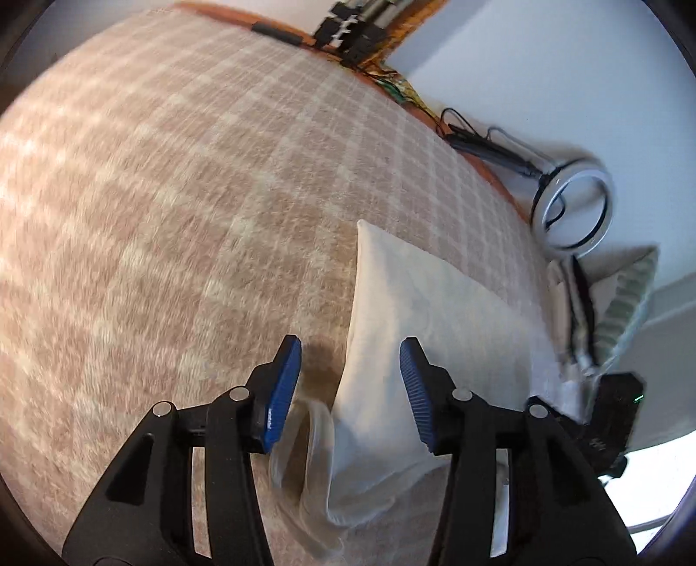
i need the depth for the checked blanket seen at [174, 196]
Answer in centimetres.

Its depth is about 12.3 cm.

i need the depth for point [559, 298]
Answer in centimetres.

Its depth is about 41.3 cm.

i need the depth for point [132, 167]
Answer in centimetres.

Its depth is about 11.1 cm.

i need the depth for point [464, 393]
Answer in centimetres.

Its depth is about 7.5 cm.

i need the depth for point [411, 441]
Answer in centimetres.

Its depth is about 13.9 cm.

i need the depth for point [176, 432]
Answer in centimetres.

Its depth is about 5.7 cm.

